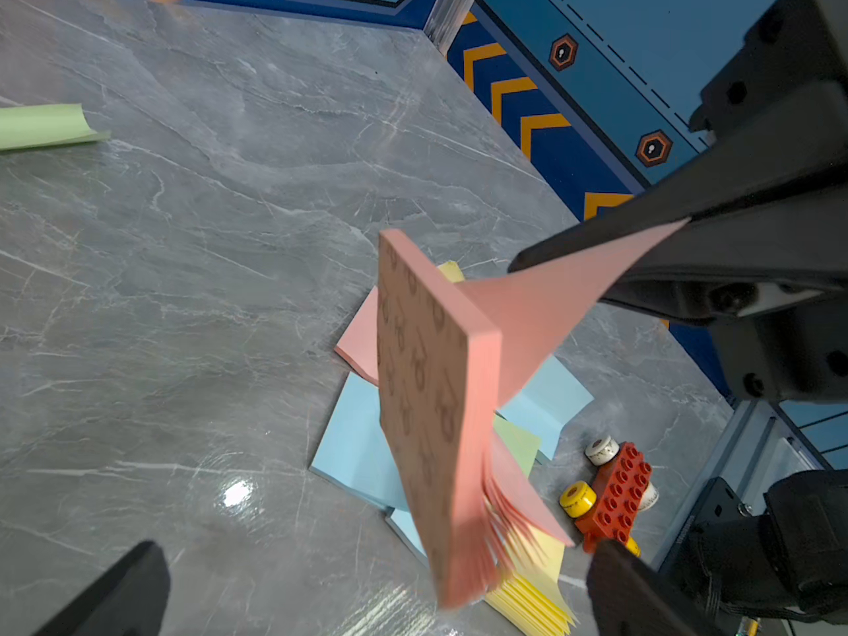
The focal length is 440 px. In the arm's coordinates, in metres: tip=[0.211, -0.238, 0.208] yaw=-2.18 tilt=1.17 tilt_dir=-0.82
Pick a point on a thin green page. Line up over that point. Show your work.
Thin green page: at (23, 126)
Going straight down, the gripper lands at: (221, 630)
Error right in the picture ~ -0.204 m
Error up in the picture ~ 0.284 m
Picture right, in the arm's axes = (cos(yaw), sin(yaw)) = (cos(-2.18), sin(-2.18)) = (-0.572, -0.820)
Picture up, in the arm's axes = (-sin(yaw), cos(yaw)) = (0.820, -0.572)
Move = error right * picture right + error up * picture up = -0.204 * (-0.572, -0.820) + 0.284 * (0.820, -0.572) = (0.350, 0.005) m
New position = tip + move = (0.211, -0.238) + (0.350, 0.005) = (0.561, -0.233) m
Length of the move = sqrt(0.350**2 + 0.005**2) = 0.350 m
Lined up before moving (within 0.02 m)? 0.350 >= 0.02, so no
